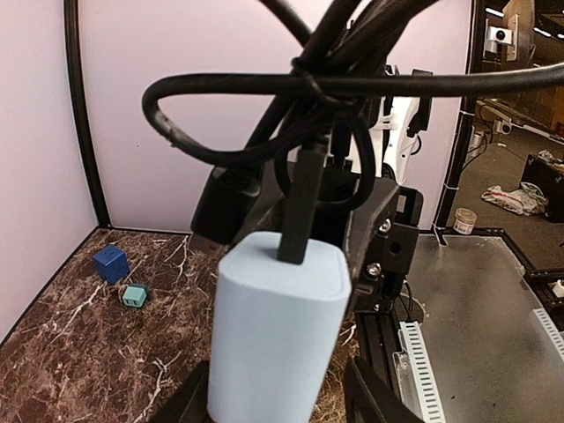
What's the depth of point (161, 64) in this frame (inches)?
Around 25.4 inches.

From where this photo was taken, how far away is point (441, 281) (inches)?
Around 24.4 inches.

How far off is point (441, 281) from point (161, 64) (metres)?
Around 0.848 metres.

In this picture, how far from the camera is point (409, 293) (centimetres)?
Around 58.3 centimetres.

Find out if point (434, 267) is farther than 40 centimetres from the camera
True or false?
True.

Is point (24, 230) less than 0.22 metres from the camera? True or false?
False.

